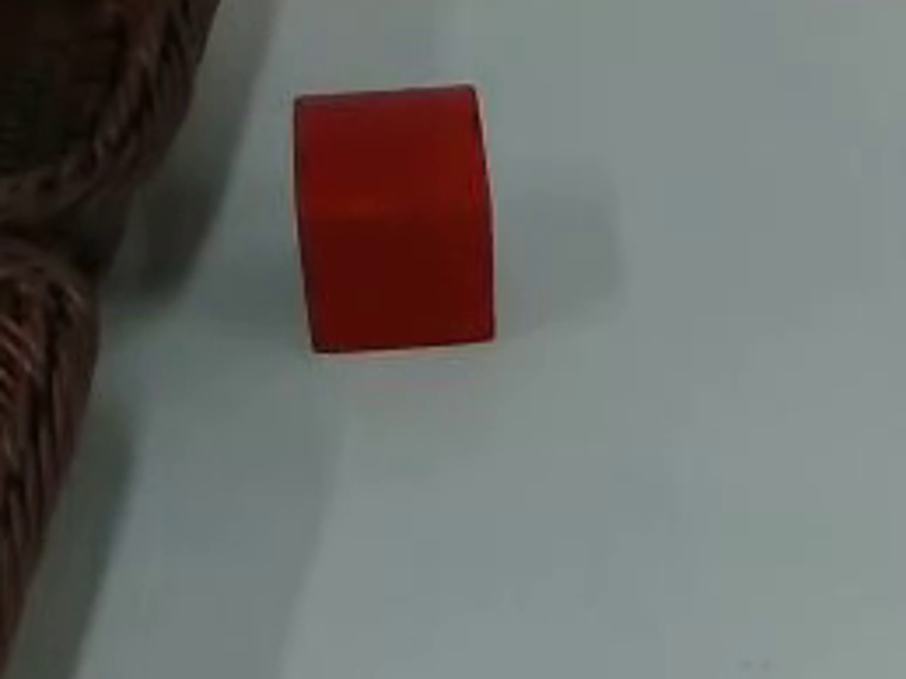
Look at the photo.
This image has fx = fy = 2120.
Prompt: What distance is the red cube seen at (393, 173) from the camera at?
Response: 21.4 in or so.

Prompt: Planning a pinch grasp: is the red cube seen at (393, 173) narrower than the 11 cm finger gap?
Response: yep

